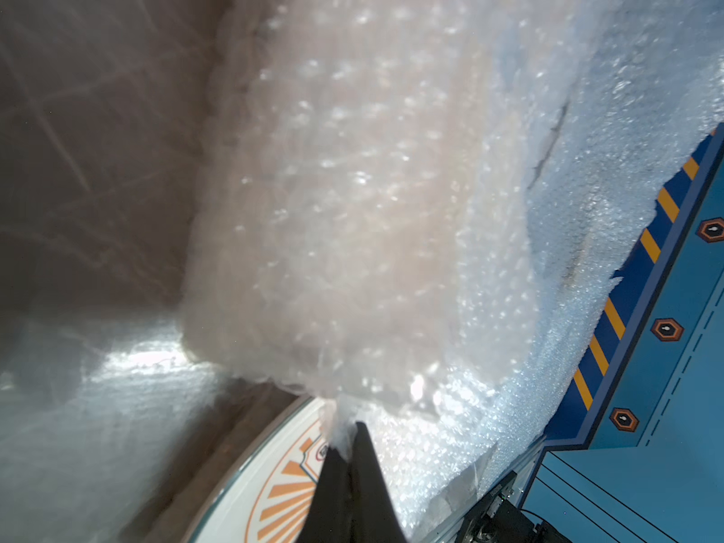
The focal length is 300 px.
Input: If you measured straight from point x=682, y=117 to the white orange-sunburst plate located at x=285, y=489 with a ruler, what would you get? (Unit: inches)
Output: 17.3 in
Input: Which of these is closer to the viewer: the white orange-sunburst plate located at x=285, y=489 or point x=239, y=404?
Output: point x=239, y=404
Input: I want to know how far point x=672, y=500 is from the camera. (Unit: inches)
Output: 24.0 in
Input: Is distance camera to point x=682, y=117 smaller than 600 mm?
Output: yep
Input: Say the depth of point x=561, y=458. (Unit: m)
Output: 0.735 m
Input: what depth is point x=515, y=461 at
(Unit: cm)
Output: 58.7 cm
